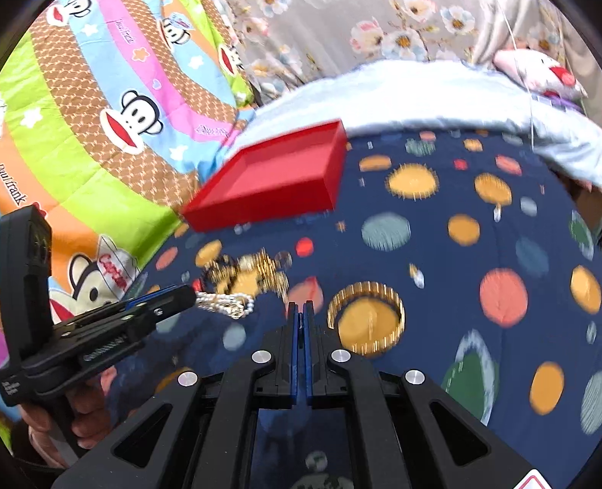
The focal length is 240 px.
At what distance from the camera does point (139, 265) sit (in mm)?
386

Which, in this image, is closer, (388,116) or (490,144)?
(490,144)

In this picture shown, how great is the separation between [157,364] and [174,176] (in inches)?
18.38

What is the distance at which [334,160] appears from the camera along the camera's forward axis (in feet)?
1.016

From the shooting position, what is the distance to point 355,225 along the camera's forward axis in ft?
0.811

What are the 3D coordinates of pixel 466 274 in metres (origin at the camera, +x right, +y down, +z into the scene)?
(0.135, 0.023, 0.158)

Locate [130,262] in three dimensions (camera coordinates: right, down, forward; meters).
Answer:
(-0.325, 0.032, 0.364)

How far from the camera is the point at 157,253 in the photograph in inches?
15.41

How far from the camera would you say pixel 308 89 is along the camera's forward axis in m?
0.937

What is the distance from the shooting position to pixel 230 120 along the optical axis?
0.685m

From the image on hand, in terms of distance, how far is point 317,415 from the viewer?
0.416 feet

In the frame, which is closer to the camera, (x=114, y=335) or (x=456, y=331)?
(x=114, y=335)

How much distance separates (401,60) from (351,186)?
40.52 inches

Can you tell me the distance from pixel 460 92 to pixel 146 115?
0.890 m

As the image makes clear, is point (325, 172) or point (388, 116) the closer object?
point (325, 172)

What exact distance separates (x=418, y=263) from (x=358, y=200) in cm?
12.0

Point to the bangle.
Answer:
[366,318]

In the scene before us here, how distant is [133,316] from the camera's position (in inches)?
4.32

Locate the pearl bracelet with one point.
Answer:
[223, 302]
